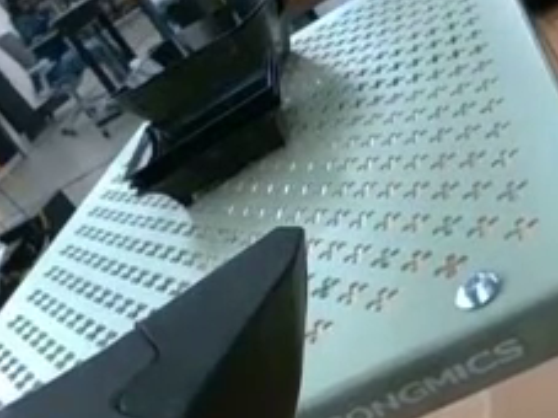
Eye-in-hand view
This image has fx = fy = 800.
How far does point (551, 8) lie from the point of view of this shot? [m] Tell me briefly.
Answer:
The range from the camera to point (551, 8) is 0.688 m.
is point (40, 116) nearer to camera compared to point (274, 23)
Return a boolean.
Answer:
False
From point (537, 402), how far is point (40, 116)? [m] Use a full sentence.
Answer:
A straight line from point (537, 402) to point (40, 116) would be 4.161 m long.
